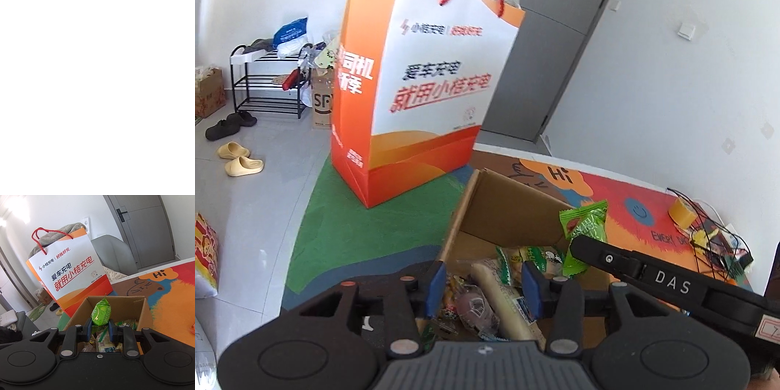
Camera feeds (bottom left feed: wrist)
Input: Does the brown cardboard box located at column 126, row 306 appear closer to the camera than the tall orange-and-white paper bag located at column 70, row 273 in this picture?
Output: yep
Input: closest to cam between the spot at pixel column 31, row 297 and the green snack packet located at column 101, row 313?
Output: the green snack packet located at column 101, row 313
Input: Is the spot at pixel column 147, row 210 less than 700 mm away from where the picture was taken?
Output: nope
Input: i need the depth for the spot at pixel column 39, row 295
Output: 2299 mm
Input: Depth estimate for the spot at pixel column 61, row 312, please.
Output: 1803 mm
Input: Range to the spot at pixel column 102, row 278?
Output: 408 mm
